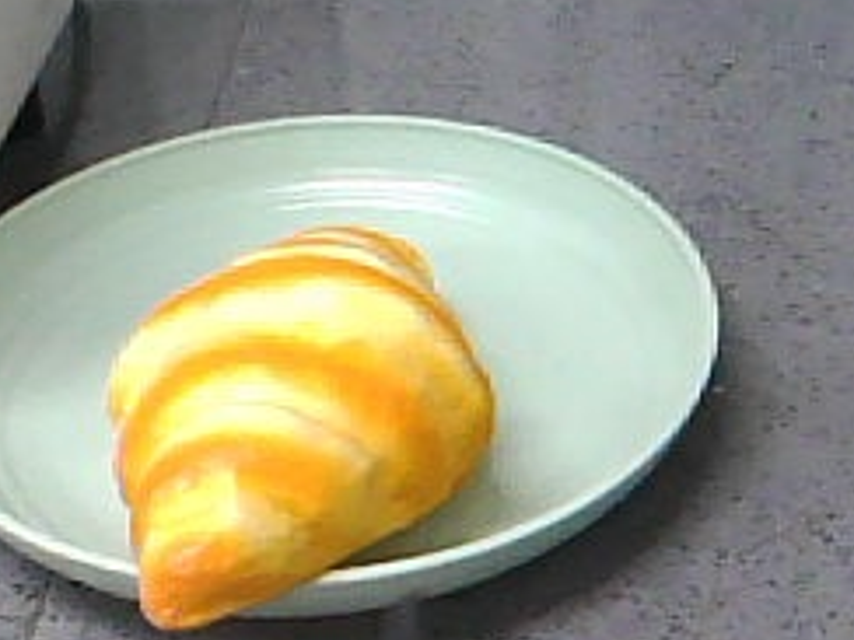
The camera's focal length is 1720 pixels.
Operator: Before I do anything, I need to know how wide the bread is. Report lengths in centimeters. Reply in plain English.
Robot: It measures about 7.8 centimeters.
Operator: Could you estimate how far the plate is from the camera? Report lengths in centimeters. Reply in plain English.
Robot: Somewhere near 45.2 centimeters.
